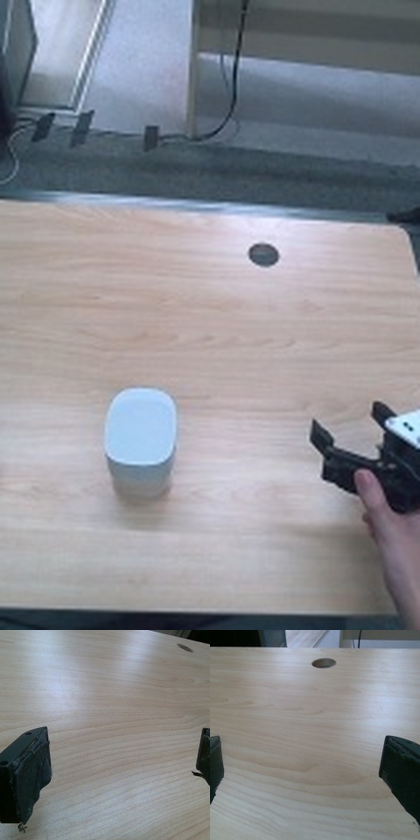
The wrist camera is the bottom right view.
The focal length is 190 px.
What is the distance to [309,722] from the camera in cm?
26.2

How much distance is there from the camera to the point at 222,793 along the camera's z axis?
0.602 ft

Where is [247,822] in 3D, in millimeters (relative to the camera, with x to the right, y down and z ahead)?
(-60, 80, 164)

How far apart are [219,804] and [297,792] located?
78 mm

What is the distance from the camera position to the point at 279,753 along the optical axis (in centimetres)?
22.2

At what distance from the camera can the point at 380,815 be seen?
0.173 meters

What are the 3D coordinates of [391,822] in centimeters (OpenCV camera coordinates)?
(6.2, 7.2, 16.8)

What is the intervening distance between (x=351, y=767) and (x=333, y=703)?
11.7 cm

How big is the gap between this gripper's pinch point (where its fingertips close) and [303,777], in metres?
0.094

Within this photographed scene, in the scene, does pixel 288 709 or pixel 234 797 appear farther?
pixel 288 709

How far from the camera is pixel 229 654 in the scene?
0.468 m

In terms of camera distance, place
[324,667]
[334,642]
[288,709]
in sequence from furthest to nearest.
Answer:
[334,642], [324,667], [288,709]

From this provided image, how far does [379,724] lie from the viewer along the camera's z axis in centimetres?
25.5

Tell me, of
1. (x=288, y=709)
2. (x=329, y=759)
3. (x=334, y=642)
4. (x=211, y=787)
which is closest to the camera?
(x=211, y=787)

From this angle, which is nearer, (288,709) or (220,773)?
(220,773)

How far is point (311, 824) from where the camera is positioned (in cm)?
16.5

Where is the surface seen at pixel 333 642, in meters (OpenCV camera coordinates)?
(0.203, -1.033, 2.173)

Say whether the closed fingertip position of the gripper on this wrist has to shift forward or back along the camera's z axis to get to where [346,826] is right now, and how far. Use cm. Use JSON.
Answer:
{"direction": "forward", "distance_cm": 5.3}

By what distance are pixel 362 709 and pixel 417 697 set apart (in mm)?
82

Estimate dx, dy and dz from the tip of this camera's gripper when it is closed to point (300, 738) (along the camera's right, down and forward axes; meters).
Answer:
(-0.010, -0.002, 0.127)

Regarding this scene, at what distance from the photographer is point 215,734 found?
0.249m

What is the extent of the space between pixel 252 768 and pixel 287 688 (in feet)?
0.569

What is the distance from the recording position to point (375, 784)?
0.637 ft

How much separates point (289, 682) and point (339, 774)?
0.700 feet

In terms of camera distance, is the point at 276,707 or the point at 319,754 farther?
the point at 276,707

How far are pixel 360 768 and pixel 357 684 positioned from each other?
0.172 metres

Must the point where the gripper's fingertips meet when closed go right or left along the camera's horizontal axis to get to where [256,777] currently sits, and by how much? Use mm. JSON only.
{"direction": "left", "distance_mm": 55}
